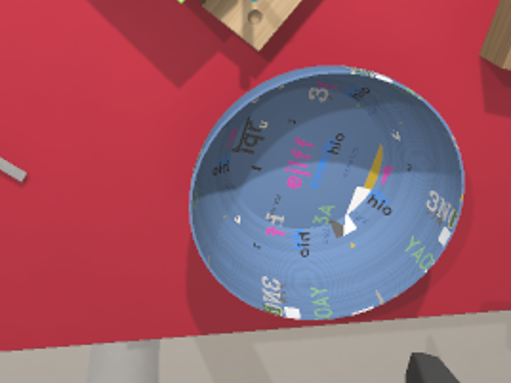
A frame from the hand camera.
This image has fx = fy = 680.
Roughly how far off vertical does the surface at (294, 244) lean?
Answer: About 37°.
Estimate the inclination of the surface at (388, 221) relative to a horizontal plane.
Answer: About 58°.
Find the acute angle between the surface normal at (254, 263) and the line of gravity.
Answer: About 65°.
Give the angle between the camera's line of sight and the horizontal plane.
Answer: About 63°.
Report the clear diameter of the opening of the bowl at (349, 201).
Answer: About 14 cm.
